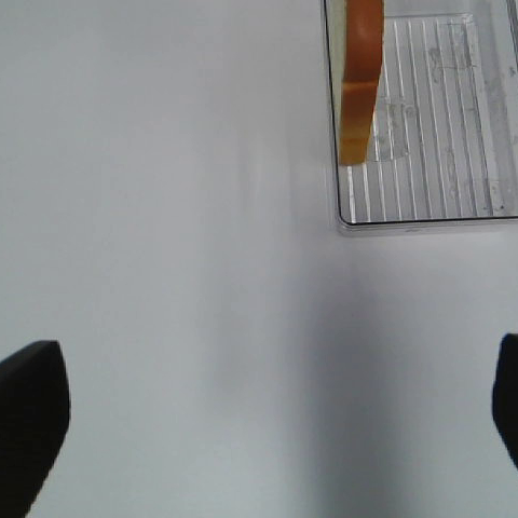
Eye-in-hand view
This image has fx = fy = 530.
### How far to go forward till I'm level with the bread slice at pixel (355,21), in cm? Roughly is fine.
20 cm

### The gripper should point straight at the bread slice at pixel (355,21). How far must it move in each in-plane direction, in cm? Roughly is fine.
right: 4 cm and up: 8 cm

